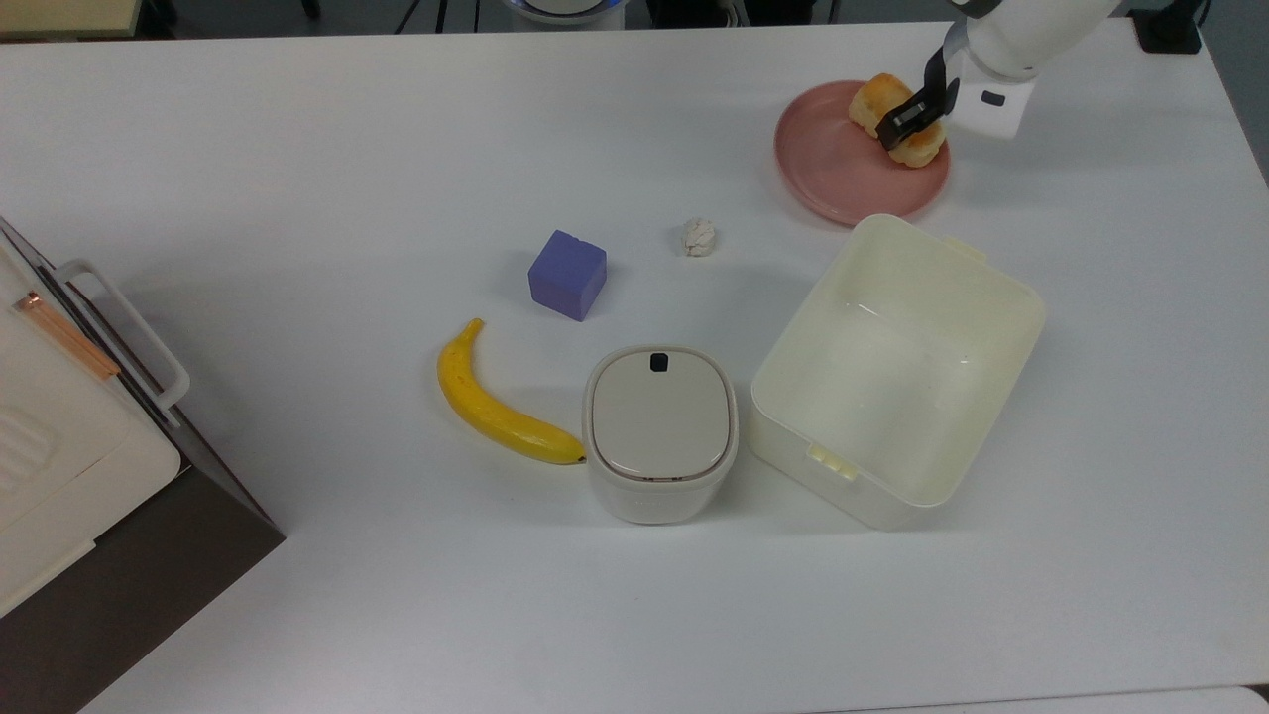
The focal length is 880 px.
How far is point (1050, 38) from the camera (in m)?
0.720
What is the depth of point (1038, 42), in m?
0.729
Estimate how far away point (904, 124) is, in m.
0.903
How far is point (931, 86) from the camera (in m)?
0.875
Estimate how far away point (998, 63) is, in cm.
77.7
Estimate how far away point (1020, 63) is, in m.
0.771
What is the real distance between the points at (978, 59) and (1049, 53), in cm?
6.1
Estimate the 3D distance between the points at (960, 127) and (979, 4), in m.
0.109
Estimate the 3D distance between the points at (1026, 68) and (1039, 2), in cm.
8.8
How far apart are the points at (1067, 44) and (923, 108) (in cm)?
18.3
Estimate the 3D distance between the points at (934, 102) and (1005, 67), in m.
0.110
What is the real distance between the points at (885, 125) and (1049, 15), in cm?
24.0
